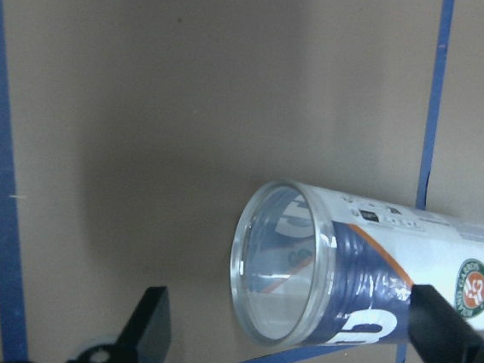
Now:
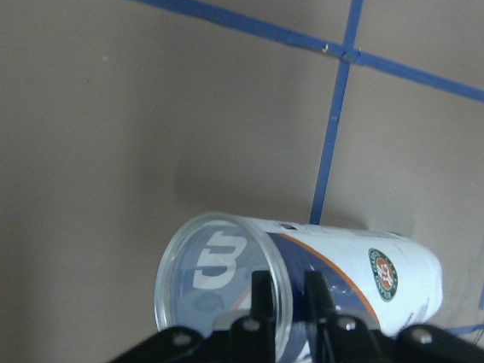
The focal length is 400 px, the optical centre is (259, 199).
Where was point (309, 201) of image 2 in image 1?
[418, 148]
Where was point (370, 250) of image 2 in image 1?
moved
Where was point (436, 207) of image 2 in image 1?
out of view
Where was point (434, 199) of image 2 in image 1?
out of view
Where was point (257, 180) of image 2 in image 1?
[363, 127]
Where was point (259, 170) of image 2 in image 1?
[364, 115]
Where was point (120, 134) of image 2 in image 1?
[216, 83]
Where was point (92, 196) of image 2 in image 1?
[191, 161]
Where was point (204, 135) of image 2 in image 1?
[305, 77]
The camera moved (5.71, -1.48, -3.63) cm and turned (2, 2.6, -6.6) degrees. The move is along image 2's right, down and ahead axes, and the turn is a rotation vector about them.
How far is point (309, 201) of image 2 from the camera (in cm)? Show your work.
In image 1: (418, 148)
Lens distortion: small
Without the rotation = (418, 148) rotated by (-2, -2.6, 6.6) degrees = (401, 180)
Disparity in x = 401 - 309 = 92 px
Pixels from centre = 401 - 259 = 142 px
Depth = (focal length × move right - pixels from centre × move ahead) / disparity = (400 × 5.71 - 142 × (-3.63)) / 92 = (2284 - (-515.46)) / 92 = 2799.46 / 92 = 30.4 cm
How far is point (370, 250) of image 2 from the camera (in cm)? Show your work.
In image 1: it moved, so can't triangulate
Estimated depth ≈ 20.7 cm
